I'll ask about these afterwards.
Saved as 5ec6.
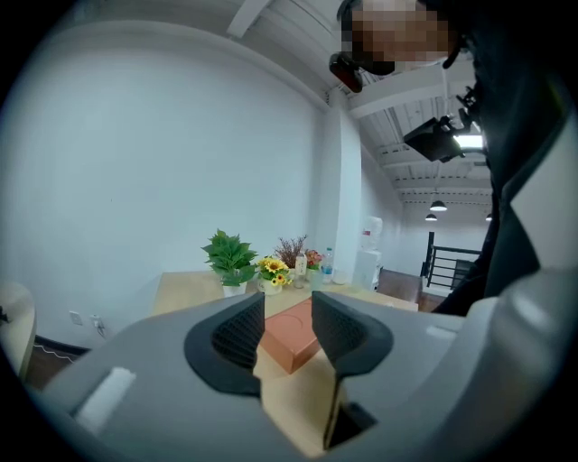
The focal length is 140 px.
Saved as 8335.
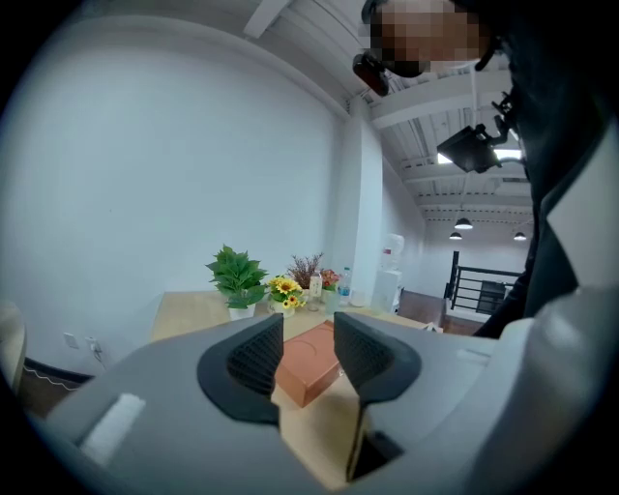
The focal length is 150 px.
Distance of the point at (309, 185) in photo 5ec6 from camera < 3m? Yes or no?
yes
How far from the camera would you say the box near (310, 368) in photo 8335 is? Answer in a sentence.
The picture puts the box near (310, 368) in photo 8335 at a depth of 0.3m.
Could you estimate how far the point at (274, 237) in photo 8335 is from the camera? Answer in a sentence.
The depth of the point at (274, 237) in photo 8335 is 1.0m.
